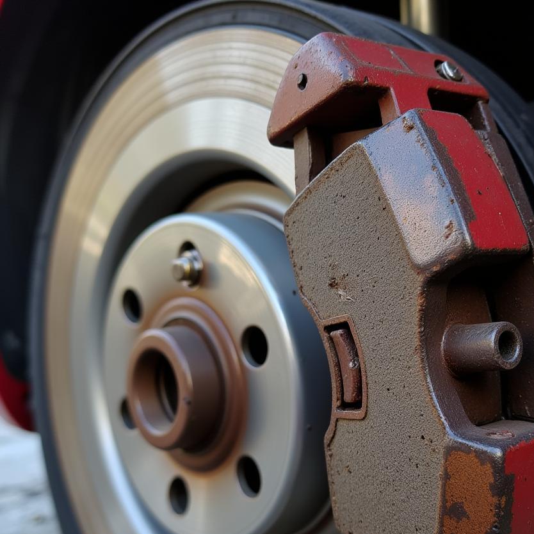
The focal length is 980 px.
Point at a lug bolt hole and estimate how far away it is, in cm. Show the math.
Pixel: (254, 346)
Edge pixels: (251, 326), (258, 365)
Size in the image = √((258 − 251)² + (365 − 326)²) = 40 px
Real size ≈ 1.7 cm
Distance = focal length × real size ÷ size in the image = 980 × 1.7 ÷ 40 = 41.6 cm
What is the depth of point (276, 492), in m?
0.389
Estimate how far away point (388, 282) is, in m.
0.310
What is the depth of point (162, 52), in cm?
45.9
